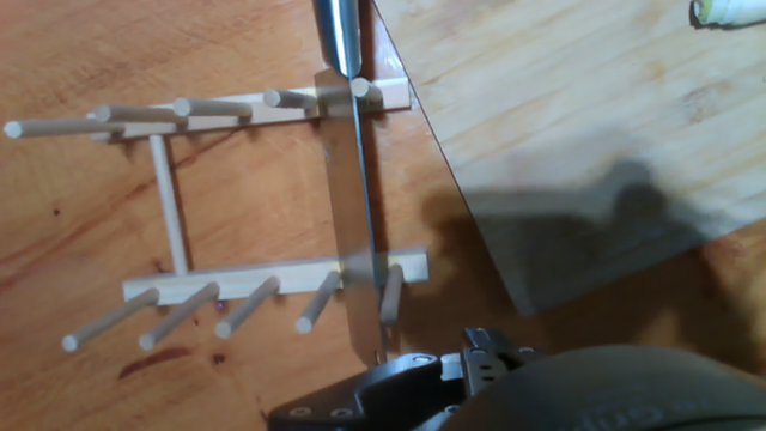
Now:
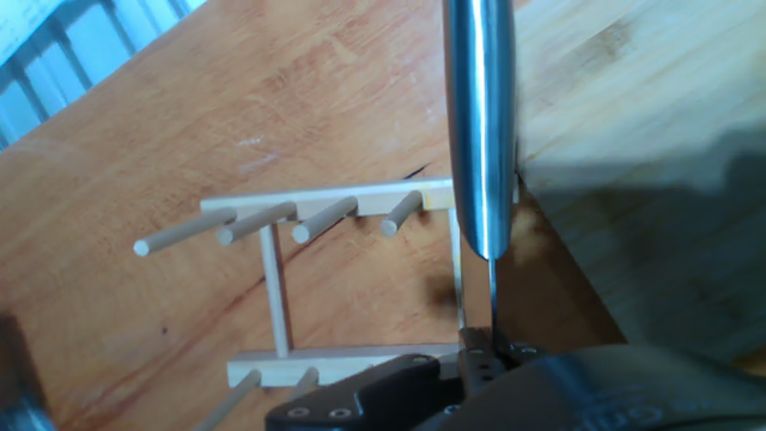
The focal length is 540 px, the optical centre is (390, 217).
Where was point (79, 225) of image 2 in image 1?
out of view
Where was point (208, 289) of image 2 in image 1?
[111, 172]
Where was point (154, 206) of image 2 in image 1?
[62, 76]
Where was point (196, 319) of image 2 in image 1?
[93, 203]
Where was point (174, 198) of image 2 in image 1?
[85, 69]
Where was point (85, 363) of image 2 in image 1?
out of view
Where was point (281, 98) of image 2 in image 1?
out of view
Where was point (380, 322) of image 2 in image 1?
[288, 227]
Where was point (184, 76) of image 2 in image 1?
out of view
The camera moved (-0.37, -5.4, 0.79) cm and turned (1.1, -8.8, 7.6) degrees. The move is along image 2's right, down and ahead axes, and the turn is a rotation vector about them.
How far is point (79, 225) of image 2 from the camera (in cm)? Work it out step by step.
In image 1: out of view, so can't triangulate
Estimated depth ~ 41.0 cm
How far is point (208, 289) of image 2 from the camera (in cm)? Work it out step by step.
In image 1: (111, 172)
Lens distortion: small
Corrected for the turn = (111, 172) rotated by (-1.1, 8.8, -7.6) degrees = (207, 215)
Disparity in y = 215 - 289 = -74 px
Pixels from centre = 215 - 217 = -2 px
Depth = (focal length * move down - pixels from centre * move ahead) / disparity = (540 * (-5.4) - (-2) * 0.79) / (-74) = (-2916 - (-1.58)) / (-74) = -2914.42 / (-74) = 39.4 cm
